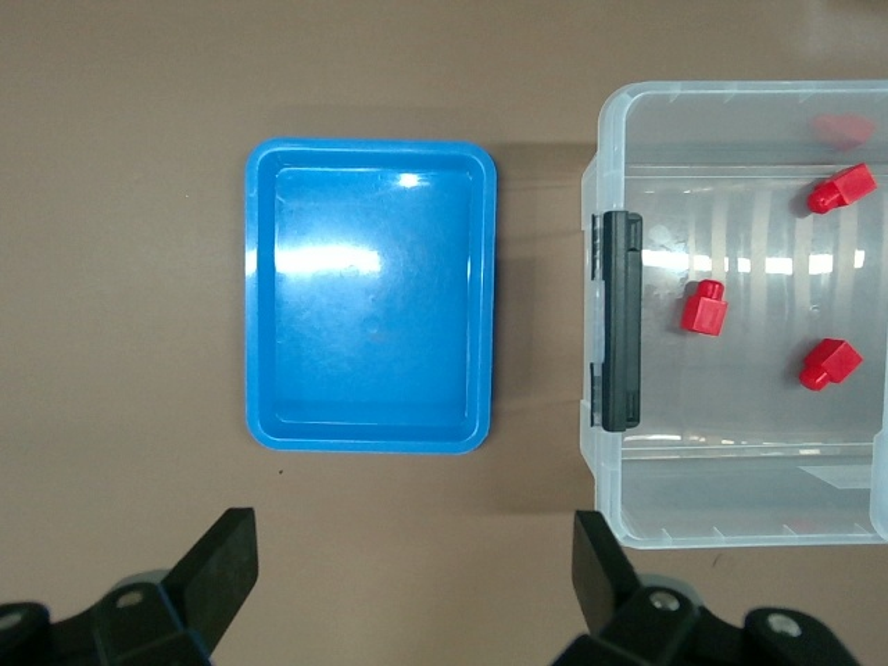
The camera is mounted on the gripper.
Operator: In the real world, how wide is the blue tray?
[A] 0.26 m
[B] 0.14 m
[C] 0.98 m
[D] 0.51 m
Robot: A
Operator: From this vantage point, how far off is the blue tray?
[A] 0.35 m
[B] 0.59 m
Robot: B
